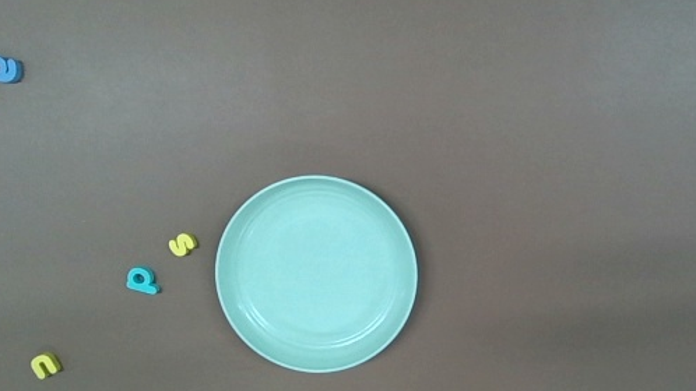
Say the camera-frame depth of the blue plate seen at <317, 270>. ~55 cm.
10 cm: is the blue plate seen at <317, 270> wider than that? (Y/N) Y.
